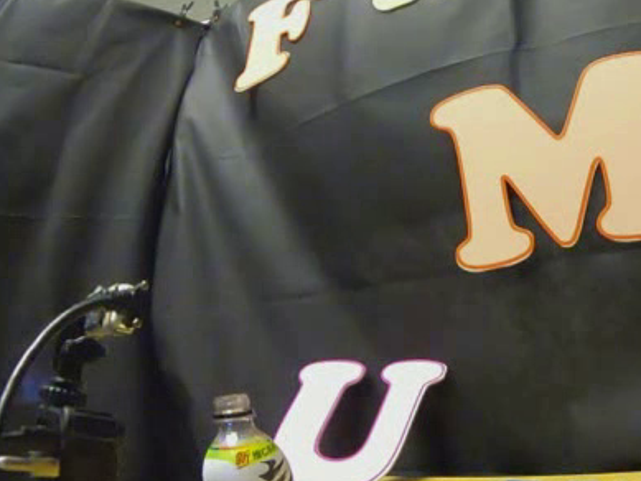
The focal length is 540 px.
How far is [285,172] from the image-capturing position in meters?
1.146

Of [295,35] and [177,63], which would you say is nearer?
[295,35]

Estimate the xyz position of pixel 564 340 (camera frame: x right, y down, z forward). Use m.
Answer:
(0.342, 0.157, 0.675)

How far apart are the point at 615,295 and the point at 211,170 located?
1.027 m

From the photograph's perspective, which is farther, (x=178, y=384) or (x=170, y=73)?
(x=170, y=73)

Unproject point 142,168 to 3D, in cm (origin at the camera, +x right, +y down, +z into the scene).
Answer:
(-50.8, -23.7, 140.4)

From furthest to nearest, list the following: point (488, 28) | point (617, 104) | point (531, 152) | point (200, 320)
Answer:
point (200, 320) → point (488, 28) → point (531, 152) → point (617, 104)

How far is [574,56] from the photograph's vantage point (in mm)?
741

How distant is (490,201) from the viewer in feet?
2.589

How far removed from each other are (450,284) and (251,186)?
23.11 inches

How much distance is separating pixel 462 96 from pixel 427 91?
0.262ft

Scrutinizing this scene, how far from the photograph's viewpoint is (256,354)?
43.44 inches

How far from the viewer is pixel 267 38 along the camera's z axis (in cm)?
136.4

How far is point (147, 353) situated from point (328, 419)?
0.596 m

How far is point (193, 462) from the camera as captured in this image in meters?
1.159

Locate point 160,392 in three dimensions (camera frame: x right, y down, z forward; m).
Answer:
(-0.426, 0.382, 1.250)

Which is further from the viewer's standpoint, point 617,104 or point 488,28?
point 488,28

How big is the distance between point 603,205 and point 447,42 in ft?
1.588

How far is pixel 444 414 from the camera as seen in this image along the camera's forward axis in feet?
2.631

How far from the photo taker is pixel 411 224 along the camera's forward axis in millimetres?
891

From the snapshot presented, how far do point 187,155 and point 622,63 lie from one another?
3.520 feet

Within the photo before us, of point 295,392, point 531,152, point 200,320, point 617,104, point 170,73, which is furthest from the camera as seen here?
point 170,73

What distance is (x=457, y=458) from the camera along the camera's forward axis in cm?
77.9
